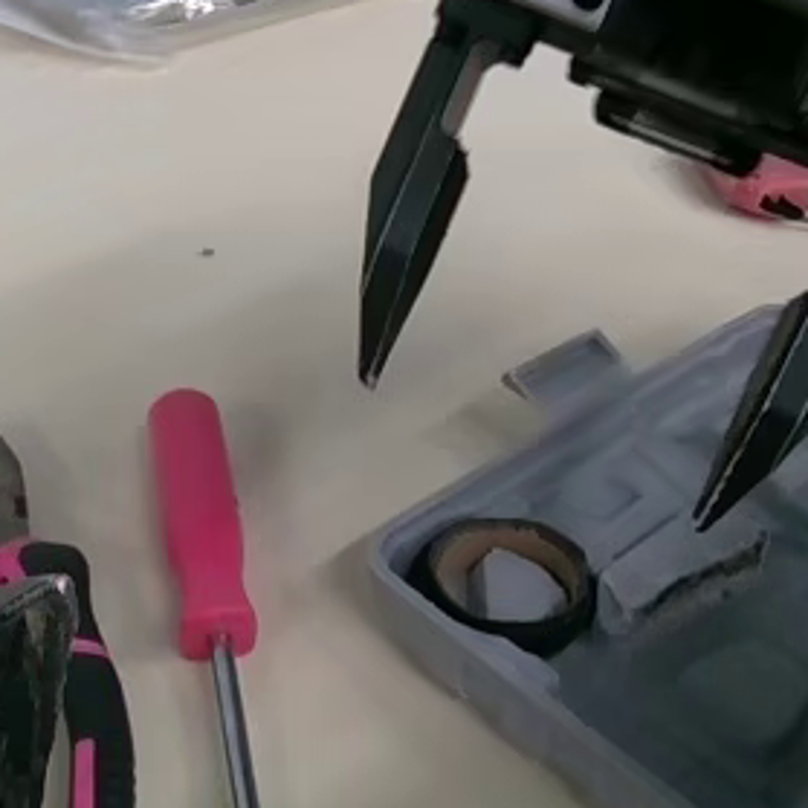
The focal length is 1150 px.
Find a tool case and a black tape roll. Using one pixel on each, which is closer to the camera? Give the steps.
Tool case: pixel (716, 725), depth: about 24.7 cm
Black tape roll: pixel (459, 545), depth: about 28.2 cm
Depths: 24.7 < 28.2
Closer to the camera: tool case
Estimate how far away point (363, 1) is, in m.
0.646
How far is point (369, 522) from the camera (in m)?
0.300
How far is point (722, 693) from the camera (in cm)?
25.4
